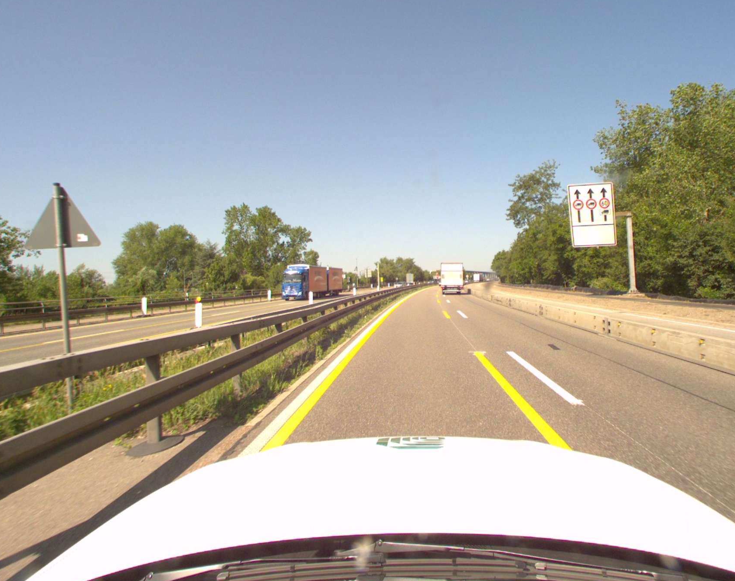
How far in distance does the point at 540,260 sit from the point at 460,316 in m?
38.6

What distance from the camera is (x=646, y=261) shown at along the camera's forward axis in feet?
89.1

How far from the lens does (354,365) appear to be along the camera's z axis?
7.97 meters

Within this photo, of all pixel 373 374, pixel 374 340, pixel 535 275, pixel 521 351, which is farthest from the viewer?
pixel 535 275

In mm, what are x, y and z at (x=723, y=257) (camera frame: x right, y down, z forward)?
(18891, -1673, 20509)

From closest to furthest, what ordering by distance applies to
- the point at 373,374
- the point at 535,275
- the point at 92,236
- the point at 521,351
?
the point at 92,236
the point at 373,374
the point at 521,351
the point at 535,275

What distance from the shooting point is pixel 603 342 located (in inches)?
384

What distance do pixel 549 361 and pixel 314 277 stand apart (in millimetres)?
45204

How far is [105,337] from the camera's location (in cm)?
1844

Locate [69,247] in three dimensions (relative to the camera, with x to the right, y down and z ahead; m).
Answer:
(-3.57, -0.52, 5.44)

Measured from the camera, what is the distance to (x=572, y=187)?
27150mm

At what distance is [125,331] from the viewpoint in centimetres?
2074

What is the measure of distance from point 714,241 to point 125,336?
1174 inches

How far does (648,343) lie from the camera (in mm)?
8442

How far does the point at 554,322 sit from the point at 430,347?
716cm

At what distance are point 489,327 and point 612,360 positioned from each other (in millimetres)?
6133

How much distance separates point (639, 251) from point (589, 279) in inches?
516

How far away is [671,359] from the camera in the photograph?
739 cm

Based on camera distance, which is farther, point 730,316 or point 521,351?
point 730,316

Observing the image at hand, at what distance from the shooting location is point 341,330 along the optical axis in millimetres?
13147

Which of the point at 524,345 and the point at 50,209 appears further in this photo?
the point at 524,345

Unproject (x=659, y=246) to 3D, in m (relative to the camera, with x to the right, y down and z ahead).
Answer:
(17.64, -2.60, 23.67)

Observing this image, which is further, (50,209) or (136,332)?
(136,332)
